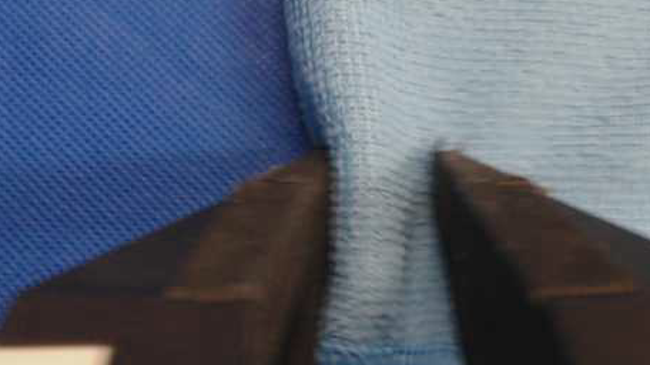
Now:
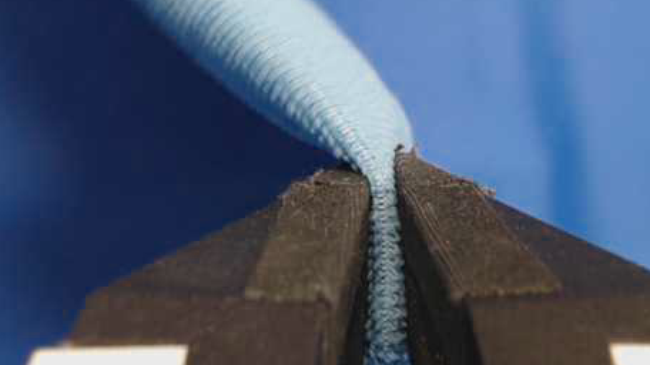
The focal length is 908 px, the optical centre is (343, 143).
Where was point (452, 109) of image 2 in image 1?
out of view
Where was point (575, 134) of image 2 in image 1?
out of view
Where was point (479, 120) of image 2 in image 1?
out of view
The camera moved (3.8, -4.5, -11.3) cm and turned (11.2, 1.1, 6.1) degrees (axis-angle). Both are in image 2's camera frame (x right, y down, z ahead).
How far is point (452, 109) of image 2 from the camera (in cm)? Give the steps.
In image 1: out of view, so can't triangulate
Depth by eye ≈ 30.0 cm
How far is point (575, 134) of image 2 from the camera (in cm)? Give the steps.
In image 1: out of view, so can't triangulate
Depth by eye ≈ 30.0 cm
